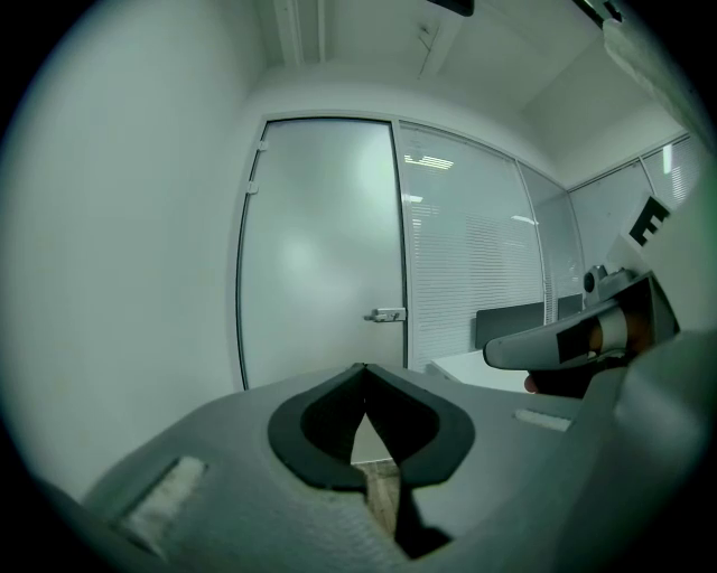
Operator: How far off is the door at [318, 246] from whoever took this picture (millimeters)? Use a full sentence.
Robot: From where the picture was taken, the door at [318, 246] is about 790 millimeters away.
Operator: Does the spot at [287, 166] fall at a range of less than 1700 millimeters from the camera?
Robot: yes
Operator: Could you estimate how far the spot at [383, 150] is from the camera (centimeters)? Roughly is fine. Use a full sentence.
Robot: Seen from the camera, the spot at [383, 150] lies at a depth of 87 centimeters.
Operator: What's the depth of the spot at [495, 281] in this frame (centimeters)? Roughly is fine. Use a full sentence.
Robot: From where the picture was taken, the spot at [495, 281] is about 88 centimeters away.
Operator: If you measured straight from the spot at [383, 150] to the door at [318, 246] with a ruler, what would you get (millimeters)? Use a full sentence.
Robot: The spot at [383, 150] and the door at [318, 246] are 728 millimeters apart.
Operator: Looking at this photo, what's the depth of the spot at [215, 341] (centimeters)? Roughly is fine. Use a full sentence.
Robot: Along the camera's viewing axis, the spot at [215, 341] is 65 centimeters out.
